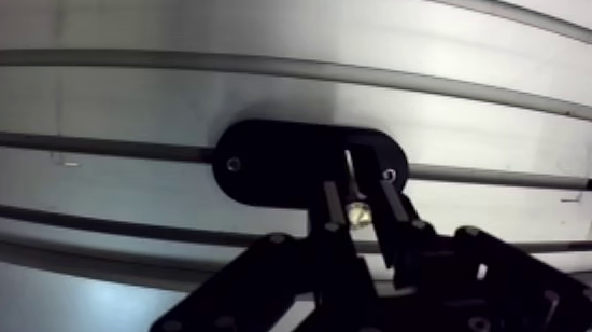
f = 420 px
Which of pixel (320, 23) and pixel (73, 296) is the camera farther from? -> Pixel (73, 296).
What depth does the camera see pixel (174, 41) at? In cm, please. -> Approx. 20 centimetres.
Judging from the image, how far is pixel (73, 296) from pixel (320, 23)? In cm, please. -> Approx. 22 centimetres.
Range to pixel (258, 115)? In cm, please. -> Approx. 21 centimetres.
